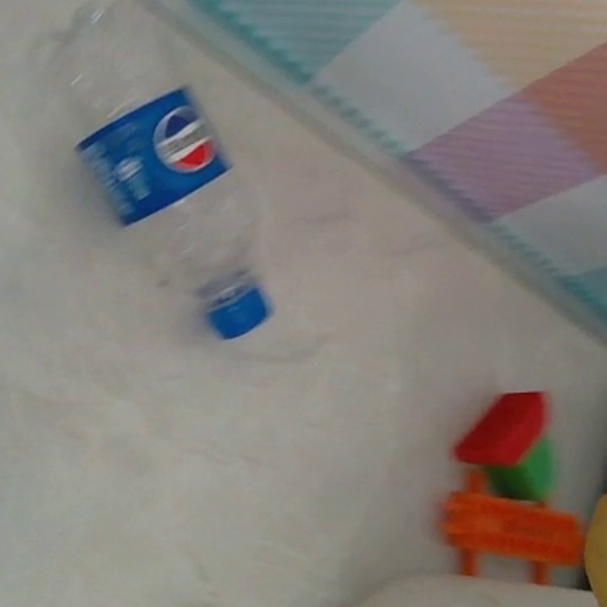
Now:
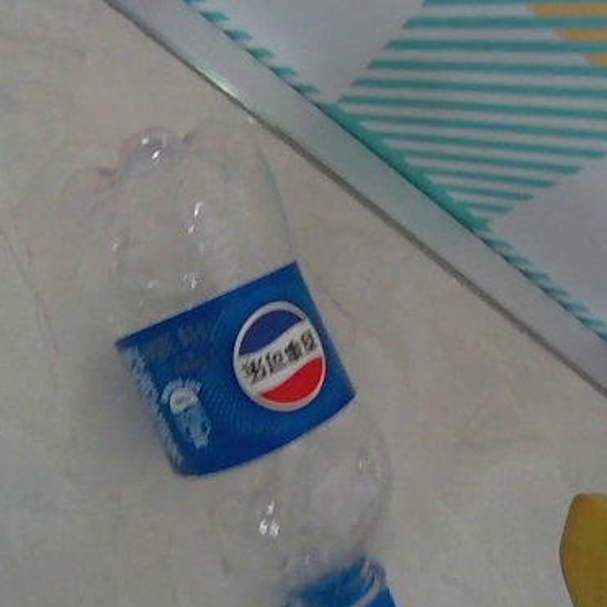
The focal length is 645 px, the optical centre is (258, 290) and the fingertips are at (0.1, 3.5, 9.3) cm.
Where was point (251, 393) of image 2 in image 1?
[167, 163]
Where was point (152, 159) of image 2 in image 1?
[91, 24]
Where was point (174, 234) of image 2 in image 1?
[107, 72]
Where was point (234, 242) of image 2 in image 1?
[144, 76]
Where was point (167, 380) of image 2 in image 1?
[119, 159]
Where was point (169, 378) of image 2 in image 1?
[121, 157]
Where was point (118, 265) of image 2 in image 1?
[76, 93]
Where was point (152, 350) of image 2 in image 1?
[106, 144]
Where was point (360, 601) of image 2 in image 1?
[242, 292]
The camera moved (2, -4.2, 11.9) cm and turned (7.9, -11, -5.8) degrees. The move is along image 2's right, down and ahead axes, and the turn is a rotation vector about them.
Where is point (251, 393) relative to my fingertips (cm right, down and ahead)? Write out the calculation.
In image 1: (167, 163)
Lens distortion: small
Corrected for the turn = (167, 163) rotated by (-7.9, 11, 5.8) degrees = (300, 252)
Disparity in y = 252 - 393 = -141 px
Pixels from centre = 252 - 290 = -38 px
Depth = (focal length * move down - pixels from centre * move ahead) / disparity = (645 * (-4.2) - (-38) * 11.9) / (-141) = (-2709 - (-452.2)) / (-141) = -2256.8 / (-141) = 16.0 cm
Right of the camera = (x - centre x) * depth / focal length = (251 - 258) * 16.0 / 645 = -0.2 cm
Down from the camera = (y - centre y) * depth / focal length = (393 - 290) * 16.0 / 645 = 2.6 cm
From the fingertips = (right, down, depth) - fingertips = (-0.2, 2.6, 16.0) - (0.1, 3.5, 9.3) = (-0.3, -0.9, 6.7) cm
If I closed now, would that point be between the fingertips? no
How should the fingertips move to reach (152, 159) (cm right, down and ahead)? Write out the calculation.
In image 1: (91, 24)
Lens distortion: small
Corrected for the turn = (91, 24) rotated by (-7.9, 11, 5.8) degrees = (244, 120)
Disparity in x = 244 - 152 = 92 px
Pixels from centre = 244 - 258 = -14 px
Depth = (focal length * move right - pixels from centre * move ahead) / disparity = (645 * 2 - (-14) * 11.9) / 92 = (1290 - (-166.6)) / 92 = 1456.6 / 92 = 15.8 cm
Right of the camera = (x - centre x) * depth / focal length = (152 - 258) * 15.8 / 645 = -2.6 cm
Down from the camera = (y - centre y) * depth / focal length = (159 - 290) * 15.8 / 645 = -3.2 cm
From the fingertips = (right, down, depth) - fingertips = (-2.6, -3.2, 15.8) - (0.1, 3.5, 9.3) = (-2.7, -6.7, 6.5) cm
If I closed now, would that point be between the fingertips? no
